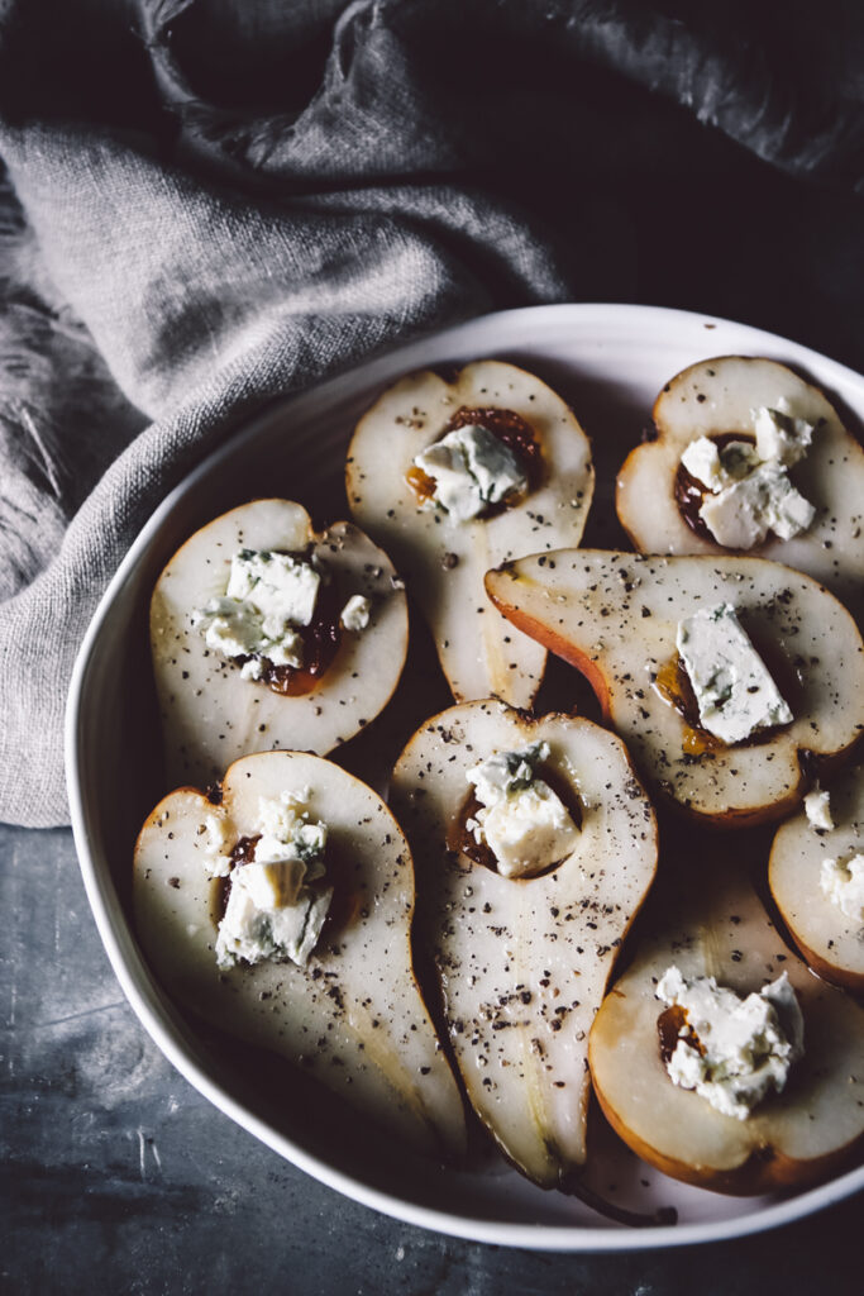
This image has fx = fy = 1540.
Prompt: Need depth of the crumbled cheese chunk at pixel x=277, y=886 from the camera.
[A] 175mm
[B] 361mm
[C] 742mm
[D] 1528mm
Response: B

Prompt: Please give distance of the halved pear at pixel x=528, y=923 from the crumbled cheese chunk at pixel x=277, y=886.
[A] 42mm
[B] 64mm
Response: B

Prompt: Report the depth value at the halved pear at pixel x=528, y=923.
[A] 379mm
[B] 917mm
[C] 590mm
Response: A

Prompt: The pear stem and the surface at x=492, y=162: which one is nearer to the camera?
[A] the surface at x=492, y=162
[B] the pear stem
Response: B

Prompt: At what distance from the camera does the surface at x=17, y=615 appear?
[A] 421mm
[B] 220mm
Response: A

